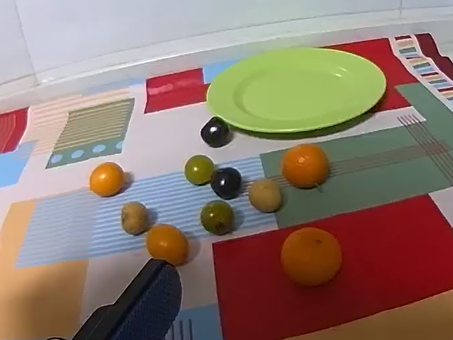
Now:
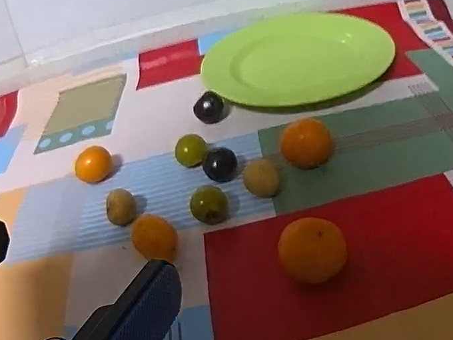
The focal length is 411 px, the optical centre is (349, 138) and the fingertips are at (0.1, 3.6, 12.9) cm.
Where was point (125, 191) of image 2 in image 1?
[140, 204]
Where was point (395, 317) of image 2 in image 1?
[384, 315]
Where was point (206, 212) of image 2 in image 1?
[215, 224]
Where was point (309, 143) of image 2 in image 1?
[308, 166]
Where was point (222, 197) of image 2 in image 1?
[229, 211]
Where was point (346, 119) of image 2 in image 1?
[341, 145]
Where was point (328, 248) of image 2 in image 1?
[325, 254]
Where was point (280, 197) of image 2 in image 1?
[281, 212]
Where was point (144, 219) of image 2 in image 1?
[157, 229]
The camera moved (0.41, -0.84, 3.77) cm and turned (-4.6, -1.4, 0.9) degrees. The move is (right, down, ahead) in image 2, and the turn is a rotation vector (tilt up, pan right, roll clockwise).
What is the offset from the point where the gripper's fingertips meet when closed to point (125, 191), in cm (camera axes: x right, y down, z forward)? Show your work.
Match in image 1: (140, 204)
Lens distortion: too large to triangulate
Estimated depth: about 28.1 cm
Right of the camera: about -17.2 cm
Down from the camera: about 4.0 cm
Offset = (right, down, depth) - fingertips = (-17.2, 4.0, 28.1) - (0.1, 3.6, 12.9) = (-17.3, 0.4, 15.2) cm
Would the fingertips close on that exact spot? no
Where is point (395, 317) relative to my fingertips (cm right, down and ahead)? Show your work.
Match in image 1: (384, 315)
Lens distortion: large, but it mostly cancels out here
Corrected for the turn = (384, 315) rotated by (4.6, 1.4, -0.9) degrees = (395, 277)
Parallax in y = 277 - 317 = -40 px
Pixels from centre = 277 - 138 = 139 px
Depth = (focal length * move down - pixels from centre * move ahead) / parallax = (411 * (-0.84) - 139 * 3.77) / (-40) = (-345.24 - 524.03) / (-40) = -869.27 / (-40) = 21.7 cm
Right of the camera: about 2.6 cm
Down from the camera: about 10.1 cm
Offset = (right, down, depth) - fingertips = (2.6, 10.1, 21.7) - (0.1, 3.6, 12.9) = (2.5, 6.5, 8.8) cm
Would the fingertips close on that exact spot? no
